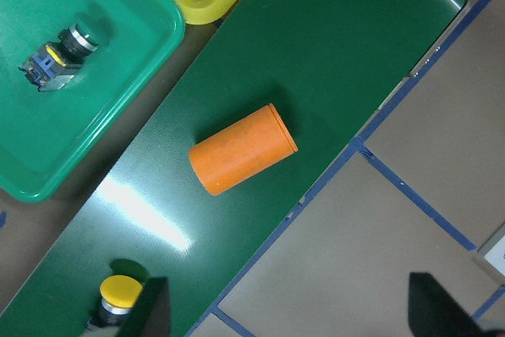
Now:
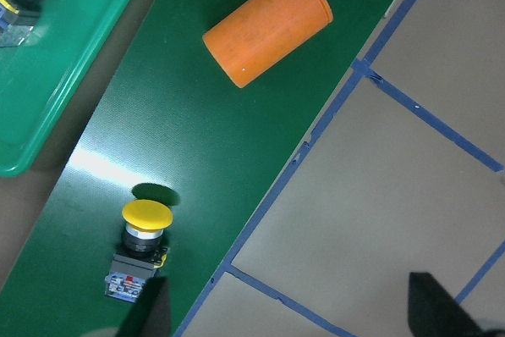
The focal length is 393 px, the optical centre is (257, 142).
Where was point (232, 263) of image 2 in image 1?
[218, 306]
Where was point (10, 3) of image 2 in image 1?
[60, 57]
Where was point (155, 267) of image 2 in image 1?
hidden
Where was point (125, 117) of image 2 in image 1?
[144, 167]
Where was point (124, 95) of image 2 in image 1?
[146, 148]
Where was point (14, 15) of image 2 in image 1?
[61, 67]
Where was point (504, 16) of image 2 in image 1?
[486, 114]
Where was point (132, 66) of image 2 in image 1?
[157, 125]
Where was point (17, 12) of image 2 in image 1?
[64, 65]
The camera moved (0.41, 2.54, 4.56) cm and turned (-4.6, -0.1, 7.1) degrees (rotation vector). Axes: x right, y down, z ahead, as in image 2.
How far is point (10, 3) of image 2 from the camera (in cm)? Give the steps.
In image 1: (60, 57)
Lens distortion: small
Corrected for the turn = (60, 57) rotated by (4.6, 0.1, -7.1) degrees = (46, 49)
Shift in y = 49 − 3 = 46 px
Pixels from centre = 49 − 142 = -93 px
Depth = (focal length × move down − pixels from centre × move ahead) / shift = (393 × 2.54 − (-93) × 4.56) / 46 = (998.22 − (-424.08)) / 46 = 1422.3 / 46 = 30.9 cm
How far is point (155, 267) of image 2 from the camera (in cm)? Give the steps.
In image 1: hidden, so can't triangulate
Depth by eye ≈ 32.8 cm
